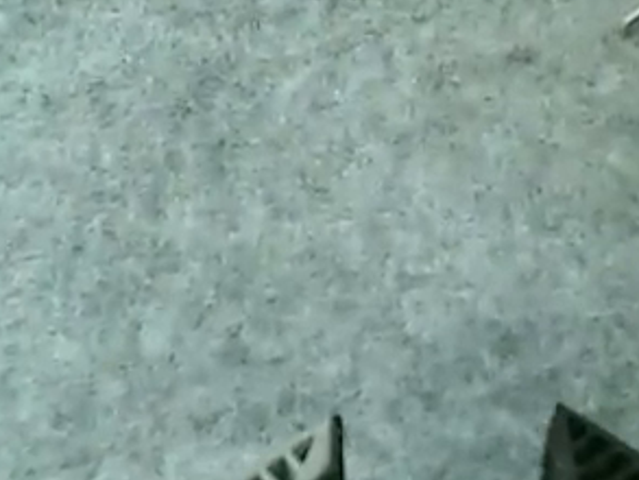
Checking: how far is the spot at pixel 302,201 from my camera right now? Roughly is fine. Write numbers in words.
eighteen centimetres
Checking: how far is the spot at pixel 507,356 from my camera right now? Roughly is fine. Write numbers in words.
sixteen centimetres
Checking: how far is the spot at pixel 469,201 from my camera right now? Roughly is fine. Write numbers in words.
seventeen centimetres
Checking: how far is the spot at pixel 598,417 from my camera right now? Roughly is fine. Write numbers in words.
sixteen centimetres
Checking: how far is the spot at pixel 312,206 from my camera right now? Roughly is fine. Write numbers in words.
eighteen centimetres
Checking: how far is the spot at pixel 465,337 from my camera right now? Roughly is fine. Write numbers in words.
seventeen centimetres
